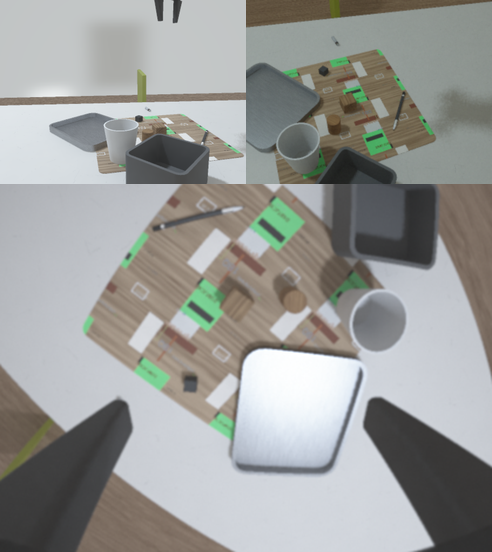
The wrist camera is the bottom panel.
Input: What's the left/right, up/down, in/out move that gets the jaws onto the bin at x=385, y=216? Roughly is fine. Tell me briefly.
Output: 0.22 m right, 0.12 m up and 0.33 m forward, gripper frame.
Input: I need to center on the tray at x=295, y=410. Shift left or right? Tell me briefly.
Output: Right, that's it.
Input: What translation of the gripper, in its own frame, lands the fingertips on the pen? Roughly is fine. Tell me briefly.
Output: 0.06 m left, 0.10 m up and 0.33 m forward, gripper frame.
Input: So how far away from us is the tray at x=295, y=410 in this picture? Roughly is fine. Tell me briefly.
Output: Estimated at 0.48 m.
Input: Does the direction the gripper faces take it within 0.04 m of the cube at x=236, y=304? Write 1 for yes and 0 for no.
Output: 1
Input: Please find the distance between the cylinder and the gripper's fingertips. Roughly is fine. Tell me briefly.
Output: Around 0.30 m, I'd say.
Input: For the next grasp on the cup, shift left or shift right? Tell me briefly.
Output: Easy: right.
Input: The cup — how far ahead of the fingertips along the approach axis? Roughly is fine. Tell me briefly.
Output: Roughly 0.32 m.
